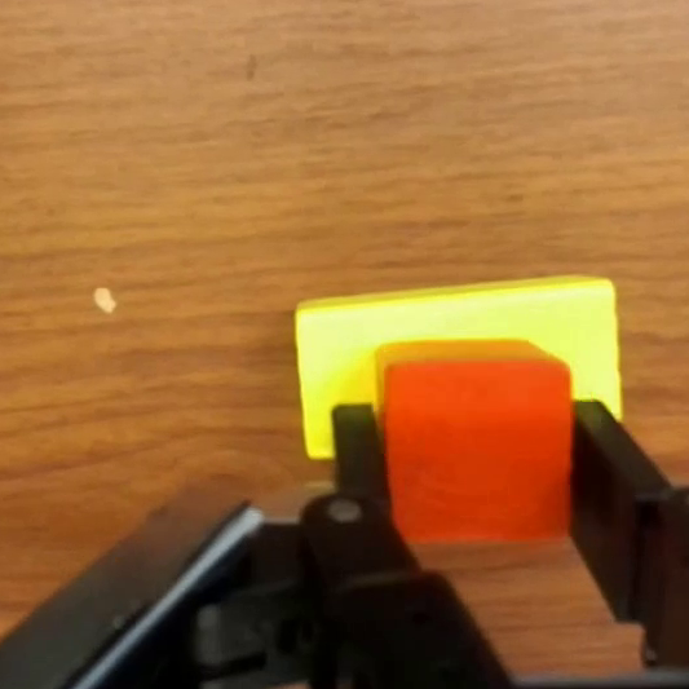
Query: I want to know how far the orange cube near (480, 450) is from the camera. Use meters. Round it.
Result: roughly 0.16 m
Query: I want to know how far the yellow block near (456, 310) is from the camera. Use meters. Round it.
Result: roughly 0.18 m
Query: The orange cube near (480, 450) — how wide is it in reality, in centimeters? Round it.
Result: roughly 3 cm
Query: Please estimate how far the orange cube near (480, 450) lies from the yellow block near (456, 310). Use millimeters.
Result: roughly 31 mm
